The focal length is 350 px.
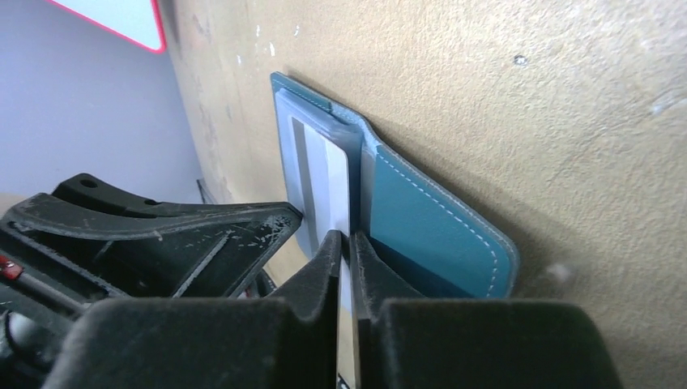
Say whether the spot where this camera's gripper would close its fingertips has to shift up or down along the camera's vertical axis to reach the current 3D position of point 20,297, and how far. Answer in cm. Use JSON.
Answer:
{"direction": "down", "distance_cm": 2.6}

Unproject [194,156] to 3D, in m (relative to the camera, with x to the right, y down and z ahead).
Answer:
(-0.305, -0.086, 0.689)

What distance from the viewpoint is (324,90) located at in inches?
6.19

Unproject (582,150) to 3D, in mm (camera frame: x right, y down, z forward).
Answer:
(47, -10, 71)

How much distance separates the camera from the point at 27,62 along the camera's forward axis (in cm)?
52.4

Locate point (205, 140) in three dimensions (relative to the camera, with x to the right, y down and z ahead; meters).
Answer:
(-0.212, -0.087, 0.513)

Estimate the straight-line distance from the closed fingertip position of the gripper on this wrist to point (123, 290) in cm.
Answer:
11.0

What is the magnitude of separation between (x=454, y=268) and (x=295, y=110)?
98 mm

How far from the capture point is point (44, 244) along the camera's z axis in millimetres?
151

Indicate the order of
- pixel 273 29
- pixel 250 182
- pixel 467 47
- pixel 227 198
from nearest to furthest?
pixel 467 47, pixel 273 29, pixel 250 182, pixel 227 198

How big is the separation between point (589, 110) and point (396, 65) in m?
0.060

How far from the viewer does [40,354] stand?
16.7 cm

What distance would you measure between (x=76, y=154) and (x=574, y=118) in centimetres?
72.9

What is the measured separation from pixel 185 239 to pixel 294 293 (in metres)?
0.115

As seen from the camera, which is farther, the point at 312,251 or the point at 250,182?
the point at 250,182

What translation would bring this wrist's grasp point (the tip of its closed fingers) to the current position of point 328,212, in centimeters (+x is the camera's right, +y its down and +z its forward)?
(-0.8, -1.0, 0.5)

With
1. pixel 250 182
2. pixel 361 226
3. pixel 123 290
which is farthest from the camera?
pixel 250 182

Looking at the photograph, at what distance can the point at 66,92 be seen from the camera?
55.7cm

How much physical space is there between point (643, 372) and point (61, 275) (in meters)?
0.204

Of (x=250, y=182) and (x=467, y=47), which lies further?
(x=250, y=182)

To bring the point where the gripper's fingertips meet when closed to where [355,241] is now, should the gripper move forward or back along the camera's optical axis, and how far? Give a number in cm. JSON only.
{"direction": "back", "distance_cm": 2.4}

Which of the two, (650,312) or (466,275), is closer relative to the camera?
(650,312)

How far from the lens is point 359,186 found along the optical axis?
0.440ft

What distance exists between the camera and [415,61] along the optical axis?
10.4cm

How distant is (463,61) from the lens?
0.089 m

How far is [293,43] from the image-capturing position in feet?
0.557

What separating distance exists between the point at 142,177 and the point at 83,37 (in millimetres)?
239
